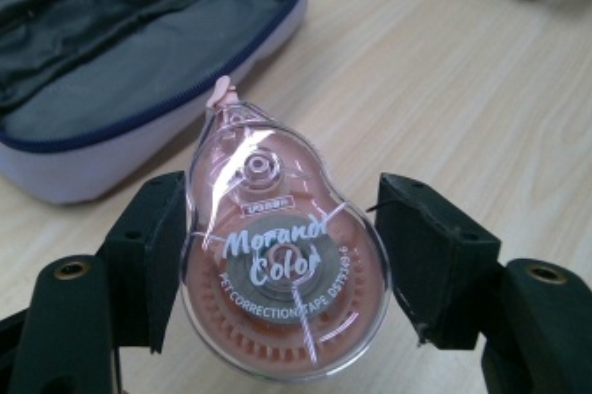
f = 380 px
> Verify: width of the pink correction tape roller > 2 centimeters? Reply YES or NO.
YES
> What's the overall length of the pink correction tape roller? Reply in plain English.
Probably 6.0 centimeters.
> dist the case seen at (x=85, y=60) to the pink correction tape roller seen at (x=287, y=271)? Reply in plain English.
roughly 22.3 centimeters
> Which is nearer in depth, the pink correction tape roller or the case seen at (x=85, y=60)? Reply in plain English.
The pink correction tape roller is nearer.
